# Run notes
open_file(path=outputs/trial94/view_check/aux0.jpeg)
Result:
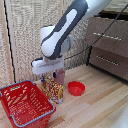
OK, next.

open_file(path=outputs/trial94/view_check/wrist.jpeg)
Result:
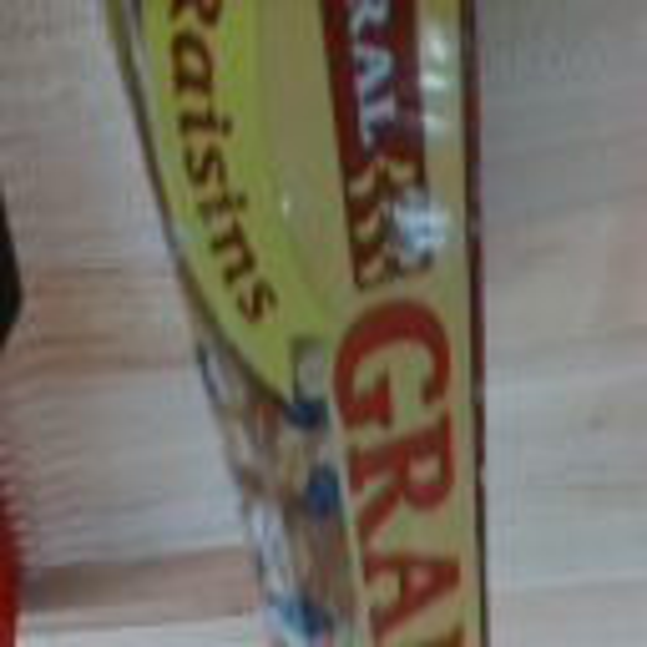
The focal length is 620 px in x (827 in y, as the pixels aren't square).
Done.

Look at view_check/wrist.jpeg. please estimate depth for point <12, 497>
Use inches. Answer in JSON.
{"value_in": 10.4}
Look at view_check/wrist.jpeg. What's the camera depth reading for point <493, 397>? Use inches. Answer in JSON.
{"value_in": 9.7}
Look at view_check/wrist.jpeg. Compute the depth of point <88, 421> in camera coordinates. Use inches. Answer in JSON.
{"value_in": 9.8}
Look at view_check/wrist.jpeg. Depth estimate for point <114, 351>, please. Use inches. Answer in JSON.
{"value_in": 9.2}
